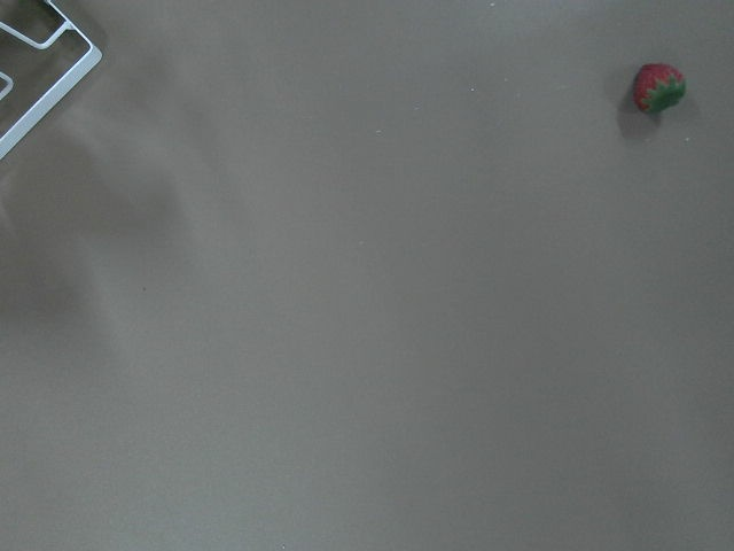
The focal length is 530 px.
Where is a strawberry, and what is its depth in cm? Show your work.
Position in the image: (658, 83)
Edge pixels: (659, 63), (659, 111)
Size in the image = 111 - 63 = 48 px
True size ≈ 3.2 cm
Distance from the camera = focal length × true size / size in the image = 530 × 3.2 / 48 = 35.3 cm
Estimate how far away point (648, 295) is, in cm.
38.5
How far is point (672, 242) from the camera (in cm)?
38.6
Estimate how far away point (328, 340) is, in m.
0.378
